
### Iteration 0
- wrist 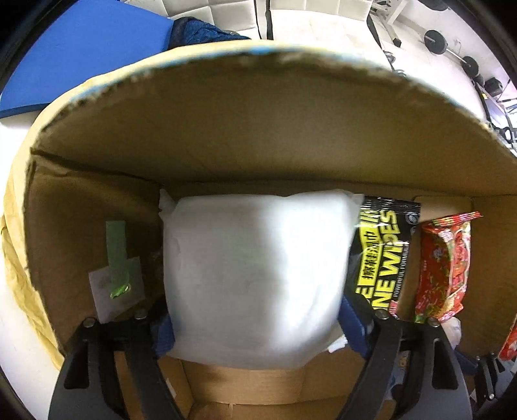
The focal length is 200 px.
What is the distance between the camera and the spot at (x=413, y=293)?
The depth is 5.0 inches.

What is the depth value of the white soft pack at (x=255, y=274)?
Estimated at 3.3 inches.


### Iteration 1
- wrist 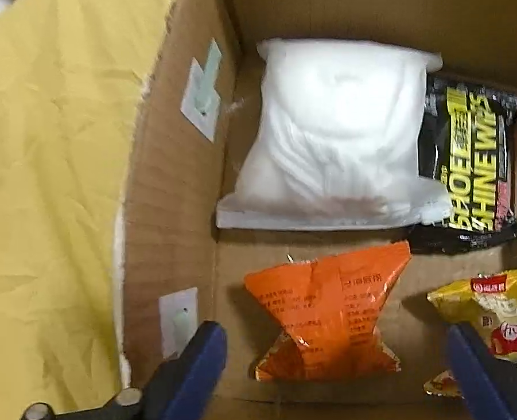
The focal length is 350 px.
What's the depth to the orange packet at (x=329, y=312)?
Approximately 6.7 inches.

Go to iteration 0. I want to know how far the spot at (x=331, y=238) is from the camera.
I'd say 3.5 inches.

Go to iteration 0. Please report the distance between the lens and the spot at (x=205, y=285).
3.4 inches.


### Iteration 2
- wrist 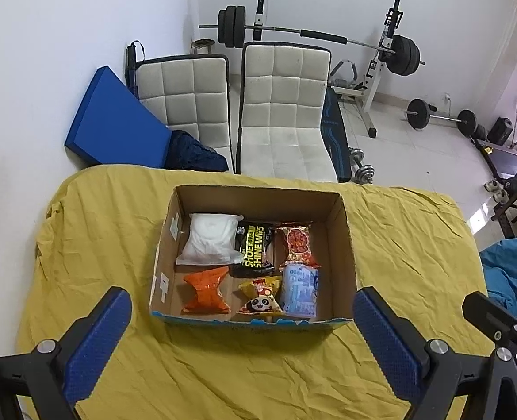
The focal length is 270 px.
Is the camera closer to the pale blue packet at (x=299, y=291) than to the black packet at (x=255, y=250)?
Yep.

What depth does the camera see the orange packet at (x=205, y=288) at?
I'd estimate 18.2 inches.

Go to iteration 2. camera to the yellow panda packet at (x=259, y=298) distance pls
Around 17.8 inches.

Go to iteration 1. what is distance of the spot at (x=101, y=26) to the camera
Approximately 10.3 inches.

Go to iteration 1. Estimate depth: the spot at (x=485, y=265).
The camera is 7.5 inches from the spot at (x=485, y=265).

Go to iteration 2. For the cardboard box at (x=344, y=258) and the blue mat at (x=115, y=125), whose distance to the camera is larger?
My answer is the blue mat.

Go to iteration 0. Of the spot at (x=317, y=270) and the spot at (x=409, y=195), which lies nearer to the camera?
It looks like the spot at (x=317, y=270) is nearer.

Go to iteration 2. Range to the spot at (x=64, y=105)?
It's 21.1 inches away.

